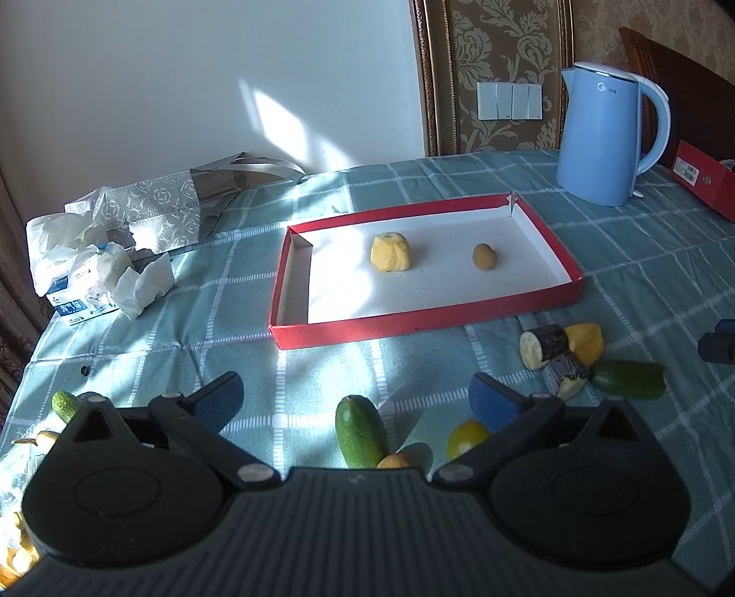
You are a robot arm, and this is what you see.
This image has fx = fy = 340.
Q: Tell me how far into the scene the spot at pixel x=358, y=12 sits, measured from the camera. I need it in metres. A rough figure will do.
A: 0.56 m
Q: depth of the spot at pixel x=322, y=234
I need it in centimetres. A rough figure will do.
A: 45 cm
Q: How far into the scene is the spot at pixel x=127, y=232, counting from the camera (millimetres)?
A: 480 mm
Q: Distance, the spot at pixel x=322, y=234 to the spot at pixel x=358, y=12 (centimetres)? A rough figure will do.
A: 54 cm
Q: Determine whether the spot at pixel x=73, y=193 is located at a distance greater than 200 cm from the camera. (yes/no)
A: no
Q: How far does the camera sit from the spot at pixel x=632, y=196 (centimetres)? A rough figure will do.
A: 47 cm
